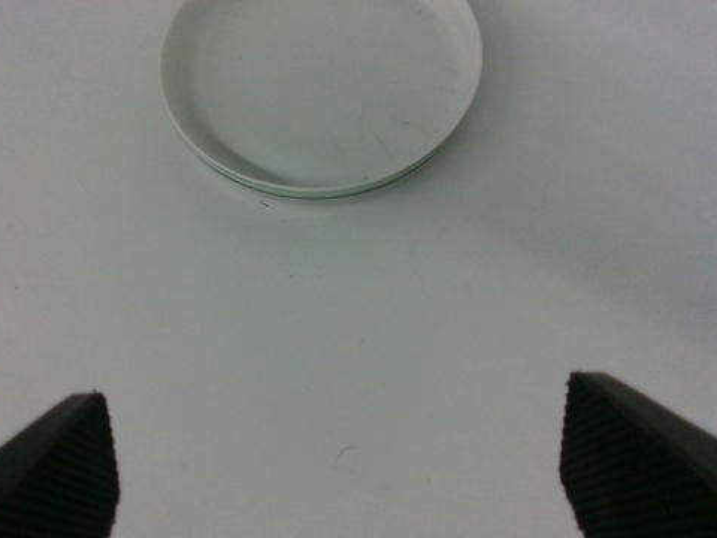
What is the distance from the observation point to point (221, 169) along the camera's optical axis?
1.225 ft

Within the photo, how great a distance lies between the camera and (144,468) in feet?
1.04

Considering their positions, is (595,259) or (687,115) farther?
(687,115)

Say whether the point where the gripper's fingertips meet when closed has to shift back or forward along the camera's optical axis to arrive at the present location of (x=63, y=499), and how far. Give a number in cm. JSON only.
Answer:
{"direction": "back", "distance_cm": 2.2}

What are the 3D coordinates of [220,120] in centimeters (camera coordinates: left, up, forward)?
(8.2, 8.9, 39.8)

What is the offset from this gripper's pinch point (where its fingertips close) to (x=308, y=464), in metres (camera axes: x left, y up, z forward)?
(0.022, -0.061, 0.204)

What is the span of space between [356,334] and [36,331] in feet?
0.55

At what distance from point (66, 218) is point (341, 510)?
216 millimetres

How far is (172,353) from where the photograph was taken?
34.1 centimetres

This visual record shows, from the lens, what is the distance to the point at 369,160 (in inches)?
15.41

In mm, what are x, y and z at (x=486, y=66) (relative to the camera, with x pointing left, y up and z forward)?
(-78, 125, 426)

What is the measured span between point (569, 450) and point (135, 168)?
325 millimetres

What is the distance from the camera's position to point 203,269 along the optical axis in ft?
1.18

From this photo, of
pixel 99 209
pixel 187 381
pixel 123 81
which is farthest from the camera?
pixel 123 81

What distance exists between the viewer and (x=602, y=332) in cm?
35.9

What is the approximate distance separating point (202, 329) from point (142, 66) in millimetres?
179

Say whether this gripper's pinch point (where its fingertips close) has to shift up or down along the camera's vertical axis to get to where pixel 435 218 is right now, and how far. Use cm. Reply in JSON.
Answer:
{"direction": "up", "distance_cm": 6.1}

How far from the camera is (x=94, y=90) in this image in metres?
0.41

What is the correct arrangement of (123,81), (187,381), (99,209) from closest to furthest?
(187,381) < (99,209) < (123,81)

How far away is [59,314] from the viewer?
34.5 centimetres

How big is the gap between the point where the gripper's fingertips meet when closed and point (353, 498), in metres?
0.21

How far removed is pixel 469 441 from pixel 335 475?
0.220 ft

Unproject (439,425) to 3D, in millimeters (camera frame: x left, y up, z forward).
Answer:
(-40, -76, 334)

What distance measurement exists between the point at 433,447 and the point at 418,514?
32 millimetres

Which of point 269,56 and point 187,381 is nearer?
point 187,381

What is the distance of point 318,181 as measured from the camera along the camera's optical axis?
38.5 cm

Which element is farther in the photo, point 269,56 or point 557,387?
point 269,56
